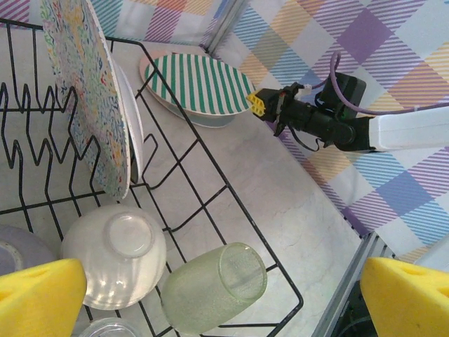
the rack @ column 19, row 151 sideways distance from gripper (cm) ... left: 23
the rack depth value (cm) ... 32
